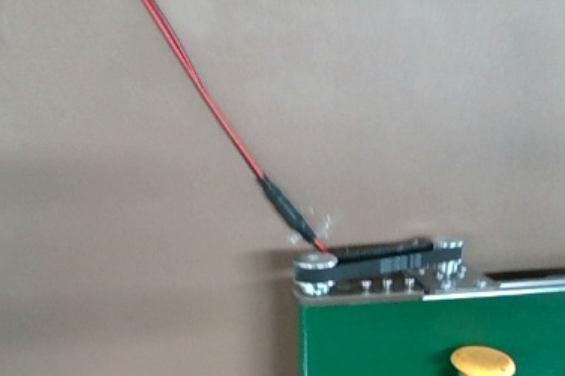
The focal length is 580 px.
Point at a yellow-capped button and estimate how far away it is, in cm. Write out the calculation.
Location: (483, 366)
Edge pixels: (453, 365), (514, 365)
Span in pixels = 514 - 453 = 61 px
Real span ≈ 3.9 cm
Depth = focal length · real span / span in pixels = 580 · 3.9 / 61 = 37.1 cm
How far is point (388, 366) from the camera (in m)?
0.39
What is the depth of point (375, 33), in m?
0.39
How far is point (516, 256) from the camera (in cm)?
44.7
